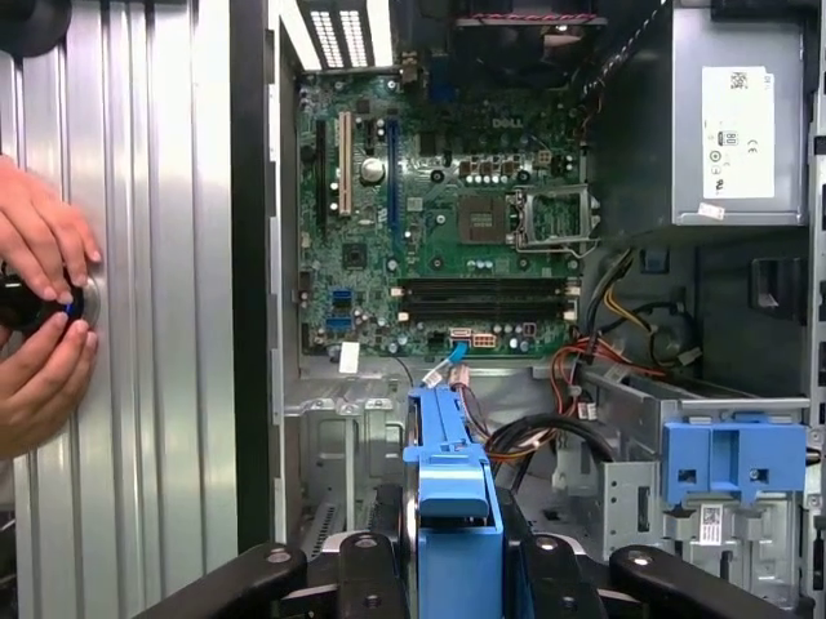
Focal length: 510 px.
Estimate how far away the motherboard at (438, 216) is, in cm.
42.6
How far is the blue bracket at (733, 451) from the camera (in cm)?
30.3
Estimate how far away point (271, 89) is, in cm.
29.0
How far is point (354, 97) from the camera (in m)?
0.44
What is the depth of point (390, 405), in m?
0.31
